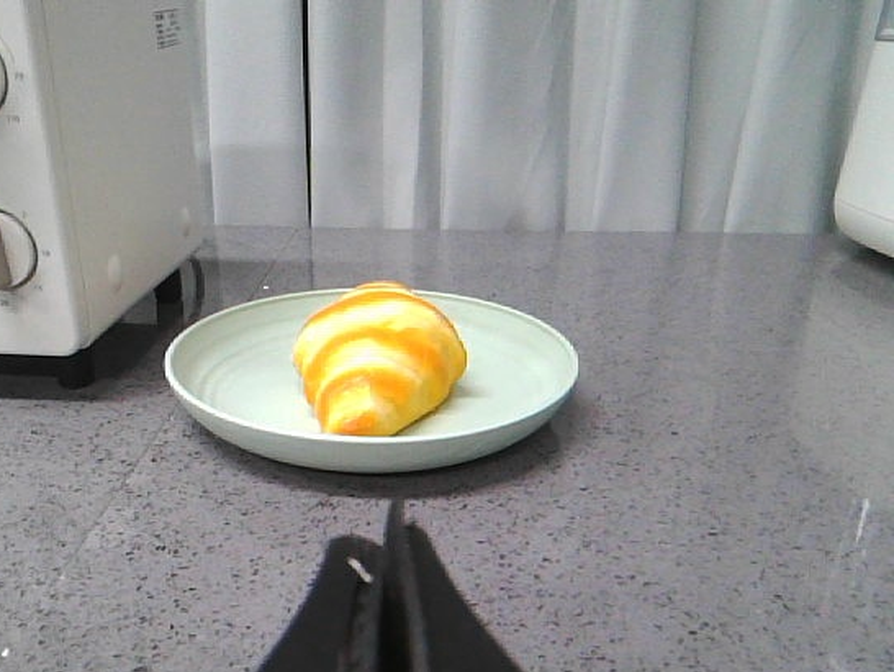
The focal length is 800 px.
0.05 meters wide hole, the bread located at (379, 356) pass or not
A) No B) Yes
A)
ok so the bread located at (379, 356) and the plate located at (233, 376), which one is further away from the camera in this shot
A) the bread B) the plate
B)
